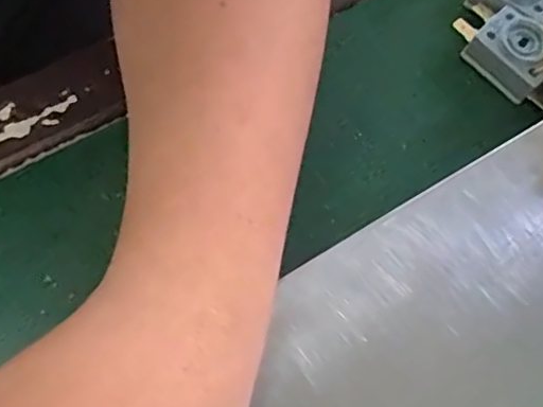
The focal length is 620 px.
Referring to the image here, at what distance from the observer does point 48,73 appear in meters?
0.274

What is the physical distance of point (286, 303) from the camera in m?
0.237

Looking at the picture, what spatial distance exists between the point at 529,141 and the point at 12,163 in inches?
8.66

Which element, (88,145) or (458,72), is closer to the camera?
(88,145)

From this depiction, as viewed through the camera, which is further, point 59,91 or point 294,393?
point 59,91

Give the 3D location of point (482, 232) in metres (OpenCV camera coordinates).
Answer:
(0.083, 0.012, 0.247)

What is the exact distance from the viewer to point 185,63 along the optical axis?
0.717ft

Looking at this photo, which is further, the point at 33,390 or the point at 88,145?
the point at 88,145

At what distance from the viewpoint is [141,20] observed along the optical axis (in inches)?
9.30

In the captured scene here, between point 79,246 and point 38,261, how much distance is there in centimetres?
1.7

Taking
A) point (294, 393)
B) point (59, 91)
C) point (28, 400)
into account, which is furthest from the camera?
point (59, 91)

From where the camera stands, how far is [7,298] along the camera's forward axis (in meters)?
0.243

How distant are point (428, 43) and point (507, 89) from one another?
43 millimetres

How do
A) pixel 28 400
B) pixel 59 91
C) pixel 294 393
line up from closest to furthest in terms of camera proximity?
pixel 28 400
pixel 294 393
pixel 59 91

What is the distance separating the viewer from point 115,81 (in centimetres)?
27.5

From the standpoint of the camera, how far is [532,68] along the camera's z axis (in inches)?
10.99

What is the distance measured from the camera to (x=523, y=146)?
265 mm

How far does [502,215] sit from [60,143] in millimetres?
187

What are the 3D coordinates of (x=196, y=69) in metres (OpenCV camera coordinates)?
(-0.026, -0.046, 0.213)

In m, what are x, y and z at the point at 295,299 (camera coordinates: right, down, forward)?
(0.009, 0.037, 0.236)

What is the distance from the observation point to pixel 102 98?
0.897 ft

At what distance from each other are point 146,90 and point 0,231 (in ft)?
0.283
